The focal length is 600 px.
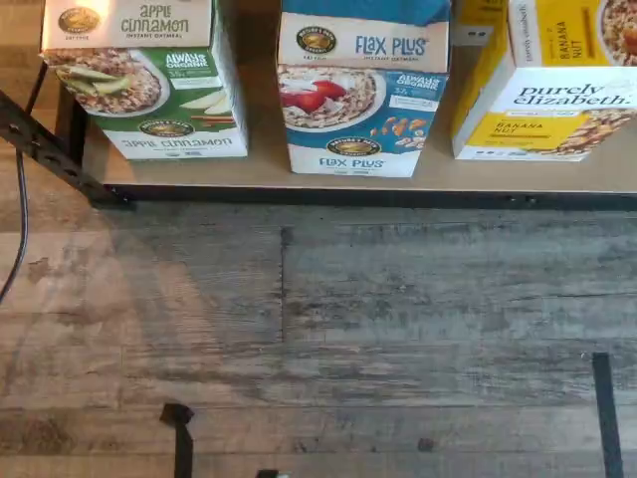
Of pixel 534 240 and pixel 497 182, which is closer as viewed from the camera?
pixel 497 182

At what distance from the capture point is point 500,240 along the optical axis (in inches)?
27.02

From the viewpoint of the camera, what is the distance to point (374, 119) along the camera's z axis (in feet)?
1.624

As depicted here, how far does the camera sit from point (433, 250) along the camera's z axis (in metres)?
0.685

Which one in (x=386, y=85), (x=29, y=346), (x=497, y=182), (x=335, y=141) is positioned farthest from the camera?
(x=29, y=346)

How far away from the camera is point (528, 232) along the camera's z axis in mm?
688

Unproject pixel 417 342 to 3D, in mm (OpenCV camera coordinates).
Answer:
(100, 102, 664)

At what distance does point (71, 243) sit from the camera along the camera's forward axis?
693 millimetres

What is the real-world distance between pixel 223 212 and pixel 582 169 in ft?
1.291

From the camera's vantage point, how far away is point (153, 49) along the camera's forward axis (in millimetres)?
429

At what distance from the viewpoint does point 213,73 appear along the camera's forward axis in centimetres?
45.8

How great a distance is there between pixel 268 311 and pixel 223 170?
0.164 meters

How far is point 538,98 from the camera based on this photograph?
1.556 feet

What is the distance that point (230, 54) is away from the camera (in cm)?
50.6

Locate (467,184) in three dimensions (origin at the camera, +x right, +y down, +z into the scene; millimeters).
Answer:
(146, -68, 624)

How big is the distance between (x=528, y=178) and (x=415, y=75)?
0.812ft

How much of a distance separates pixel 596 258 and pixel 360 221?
0.268m

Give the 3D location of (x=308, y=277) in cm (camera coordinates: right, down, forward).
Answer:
(-2.2, 3.1, 68.0)

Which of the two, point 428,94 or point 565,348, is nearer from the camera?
point 428,94

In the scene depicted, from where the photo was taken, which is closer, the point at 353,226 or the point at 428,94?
the point at 428,94

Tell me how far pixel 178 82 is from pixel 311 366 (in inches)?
13.28

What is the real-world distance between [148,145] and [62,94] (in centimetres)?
10.2

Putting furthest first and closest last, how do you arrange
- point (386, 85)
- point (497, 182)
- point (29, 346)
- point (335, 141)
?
point (29, 346), point (497, 182), point (335, 141), point (386, 85)
